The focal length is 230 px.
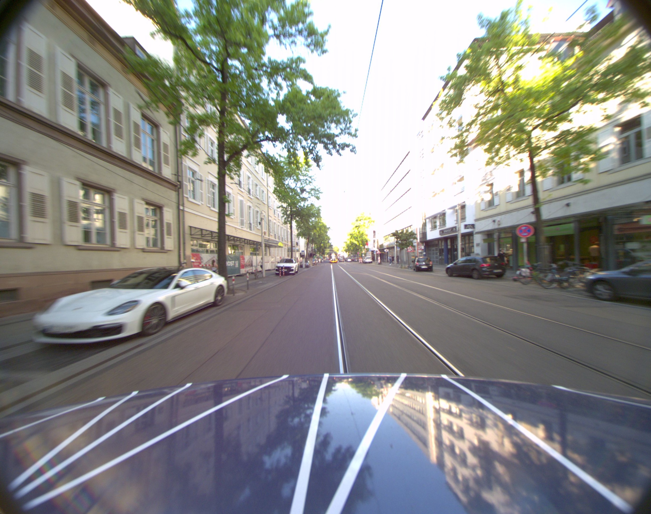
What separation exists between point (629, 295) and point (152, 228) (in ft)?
63.9

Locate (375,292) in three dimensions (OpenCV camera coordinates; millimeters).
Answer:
(2249, 1508, 10609)

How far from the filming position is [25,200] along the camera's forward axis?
695 cm

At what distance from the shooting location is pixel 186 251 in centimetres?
1465

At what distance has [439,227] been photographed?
2884 cm

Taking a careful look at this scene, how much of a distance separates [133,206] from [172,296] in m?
7.91

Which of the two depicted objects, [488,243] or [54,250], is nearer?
[54,250]

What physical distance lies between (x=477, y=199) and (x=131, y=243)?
2572 centimetres

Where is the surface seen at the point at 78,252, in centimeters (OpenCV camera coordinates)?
(-910, -25, 838)

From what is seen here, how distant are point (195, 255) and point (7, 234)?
8.25 m

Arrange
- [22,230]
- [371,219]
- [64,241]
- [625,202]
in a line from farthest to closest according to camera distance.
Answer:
1. [371,219]
2. [625,202]
3. [64,241]
4. [22,230]

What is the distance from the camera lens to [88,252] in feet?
28.6

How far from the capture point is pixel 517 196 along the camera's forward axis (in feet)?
55.4

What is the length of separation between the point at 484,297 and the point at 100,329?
11062 millimetres

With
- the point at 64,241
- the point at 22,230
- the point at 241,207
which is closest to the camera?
the point at 22,230

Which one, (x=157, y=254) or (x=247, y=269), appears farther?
(x=247, y=269)

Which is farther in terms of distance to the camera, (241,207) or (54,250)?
(241,207)

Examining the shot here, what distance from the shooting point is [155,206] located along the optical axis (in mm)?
12217

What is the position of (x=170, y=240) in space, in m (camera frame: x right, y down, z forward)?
(-8.96, -1.11, 13.13)

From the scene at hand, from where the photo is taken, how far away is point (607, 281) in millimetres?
7091

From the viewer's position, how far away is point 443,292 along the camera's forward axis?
10.1 metres

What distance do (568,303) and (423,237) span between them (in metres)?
28.4

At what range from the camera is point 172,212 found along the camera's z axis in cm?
1349
